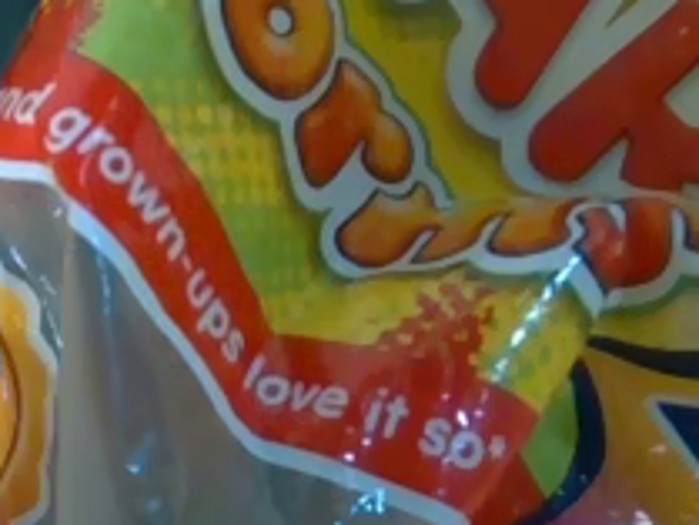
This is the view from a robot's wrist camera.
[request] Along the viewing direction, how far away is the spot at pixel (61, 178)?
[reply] approx. 8.4 cm
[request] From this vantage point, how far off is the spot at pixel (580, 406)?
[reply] approx. 10.0 cm
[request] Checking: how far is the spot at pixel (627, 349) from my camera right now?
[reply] approx. 9.9 cm
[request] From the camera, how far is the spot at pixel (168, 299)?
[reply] approx. 8.3 cm
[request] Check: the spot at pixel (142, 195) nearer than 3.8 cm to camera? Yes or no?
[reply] no
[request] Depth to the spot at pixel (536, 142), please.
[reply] approx. 10.2 cm
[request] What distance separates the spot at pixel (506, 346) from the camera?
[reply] approx. 8.6 cm
